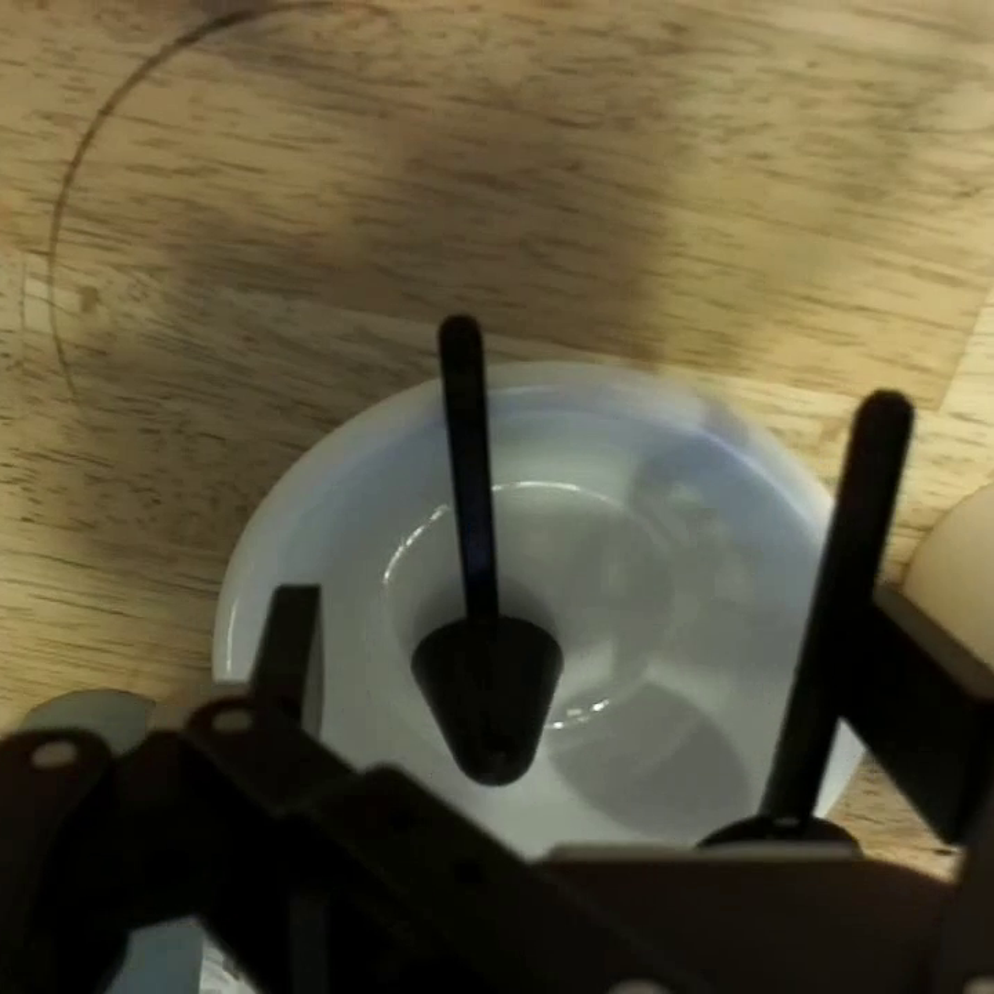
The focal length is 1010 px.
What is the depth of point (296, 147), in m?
0.204
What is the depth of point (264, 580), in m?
0.208
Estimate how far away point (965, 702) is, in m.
0.127
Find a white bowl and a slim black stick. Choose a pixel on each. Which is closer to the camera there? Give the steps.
White bowl: at (660, 508), depth ≈ 22.3 cm
Slim black stick: at (459, 336), depth ≈ 19.1 cm
Comparison: 19.1 < 22.3
Closer: slim black stick
